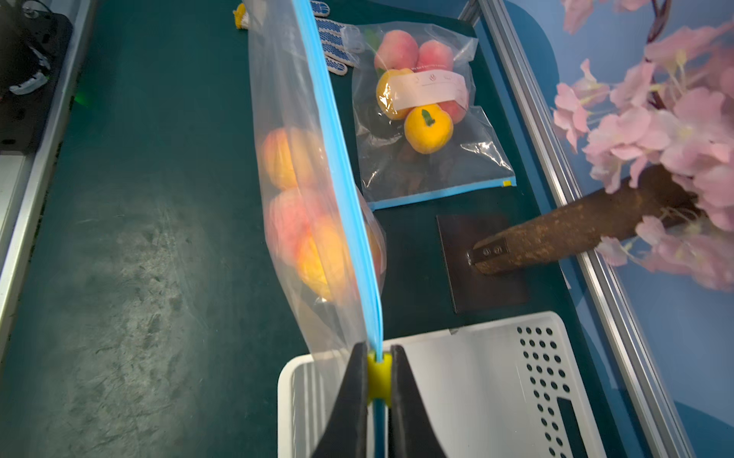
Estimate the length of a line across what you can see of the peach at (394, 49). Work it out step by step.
True size ≈ 7.2 cm
Edges: (377, 49), (418, 49)
Size in the image = 418 − 377 = 41 px
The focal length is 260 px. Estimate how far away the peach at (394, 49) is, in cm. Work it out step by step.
Distance from the camera = focal length × true size / size in the image = 260 × 7.2 / 41 = 45.7 cm
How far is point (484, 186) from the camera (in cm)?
44.0
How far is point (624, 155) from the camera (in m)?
0.189
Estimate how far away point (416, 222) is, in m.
0.415
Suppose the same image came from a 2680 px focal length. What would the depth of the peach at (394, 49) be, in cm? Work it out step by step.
Distance from the camera = focal length × true size / size in the image = 2680 × 7.2 / 41 = 470.6 cm
